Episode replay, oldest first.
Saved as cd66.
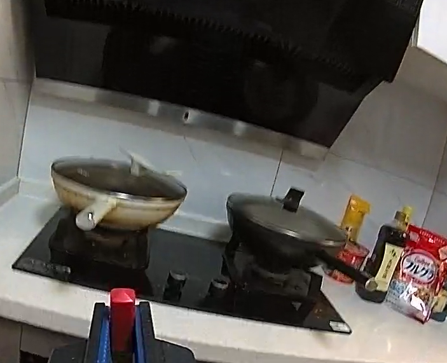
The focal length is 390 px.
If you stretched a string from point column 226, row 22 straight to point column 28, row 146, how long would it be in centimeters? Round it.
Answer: 70
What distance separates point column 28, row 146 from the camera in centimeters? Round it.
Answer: 108
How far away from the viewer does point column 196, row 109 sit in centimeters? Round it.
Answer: 107
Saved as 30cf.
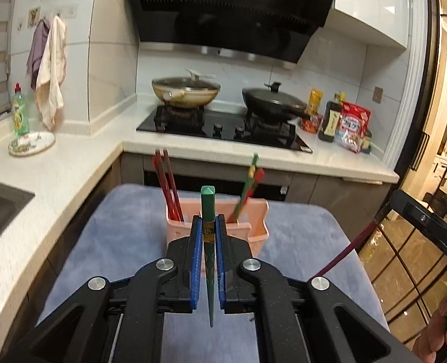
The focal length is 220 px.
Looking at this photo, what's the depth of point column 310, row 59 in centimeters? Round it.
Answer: 112
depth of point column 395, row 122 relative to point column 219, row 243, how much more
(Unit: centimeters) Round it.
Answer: 80
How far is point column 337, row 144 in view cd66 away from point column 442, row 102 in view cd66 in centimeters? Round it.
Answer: 50
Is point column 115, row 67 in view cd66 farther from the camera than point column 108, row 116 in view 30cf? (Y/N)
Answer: Y
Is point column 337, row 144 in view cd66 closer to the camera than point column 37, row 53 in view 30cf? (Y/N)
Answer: N
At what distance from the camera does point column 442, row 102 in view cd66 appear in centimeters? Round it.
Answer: 129
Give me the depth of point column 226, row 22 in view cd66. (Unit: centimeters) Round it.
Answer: 81
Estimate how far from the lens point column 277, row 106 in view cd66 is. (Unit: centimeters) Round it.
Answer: 107
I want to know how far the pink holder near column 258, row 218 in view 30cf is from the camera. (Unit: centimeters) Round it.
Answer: 43
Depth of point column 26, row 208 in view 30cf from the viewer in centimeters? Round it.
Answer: 36
